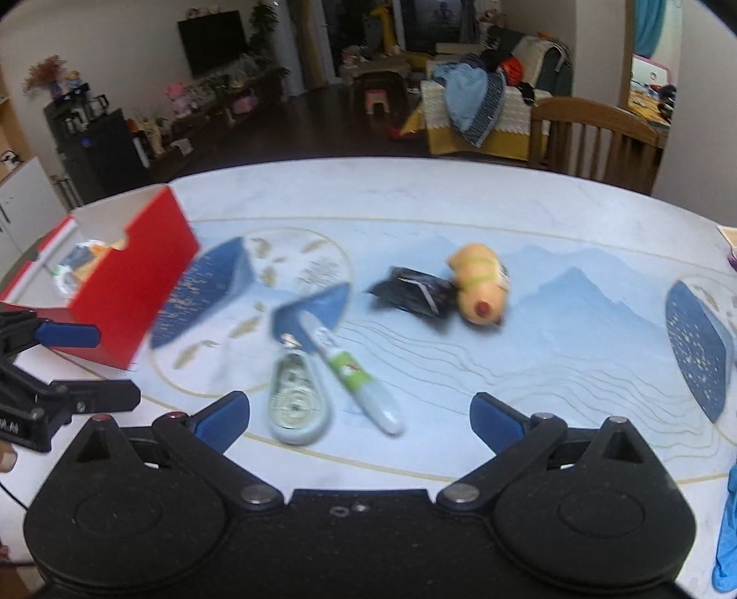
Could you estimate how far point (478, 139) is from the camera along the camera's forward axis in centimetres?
146.4

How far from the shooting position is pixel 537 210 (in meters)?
0.389

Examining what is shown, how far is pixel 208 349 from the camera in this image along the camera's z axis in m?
0.312

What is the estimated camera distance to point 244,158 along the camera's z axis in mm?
2469

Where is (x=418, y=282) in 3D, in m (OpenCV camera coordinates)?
(0.047, -0.029, 0.285)

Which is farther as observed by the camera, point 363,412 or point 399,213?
point 399,213

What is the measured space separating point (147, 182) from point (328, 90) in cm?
283.8

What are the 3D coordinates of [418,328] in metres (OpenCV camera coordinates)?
(0.049, 0.011, 0.296)

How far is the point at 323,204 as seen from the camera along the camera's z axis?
0.450 meters

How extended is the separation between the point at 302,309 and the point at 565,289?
26.3 centimetres

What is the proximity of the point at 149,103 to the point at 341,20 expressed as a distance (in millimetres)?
2777

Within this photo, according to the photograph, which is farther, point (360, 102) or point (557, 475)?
point (360, 102)

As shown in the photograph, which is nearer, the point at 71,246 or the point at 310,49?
the point at 71,246

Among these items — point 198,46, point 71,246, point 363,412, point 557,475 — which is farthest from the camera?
point 198,46

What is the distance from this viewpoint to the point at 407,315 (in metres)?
0.307

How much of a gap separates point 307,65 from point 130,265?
15.293ft

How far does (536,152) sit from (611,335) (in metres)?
0.786

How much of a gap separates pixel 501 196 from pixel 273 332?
33.6 cm

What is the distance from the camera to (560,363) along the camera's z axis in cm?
25.1

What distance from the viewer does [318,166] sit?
0.537 meters

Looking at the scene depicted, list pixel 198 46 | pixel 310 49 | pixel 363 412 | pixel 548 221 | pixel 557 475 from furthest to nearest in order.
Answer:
1. pixel 310 49
2. pixel 198 46
3. pixel 548 221
4. pixel 363 412
5. pixel 557 475

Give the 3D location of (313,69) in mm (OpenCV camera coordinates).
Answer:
(-635, -3268, 3669)

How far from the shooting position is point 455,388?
0.255 metres
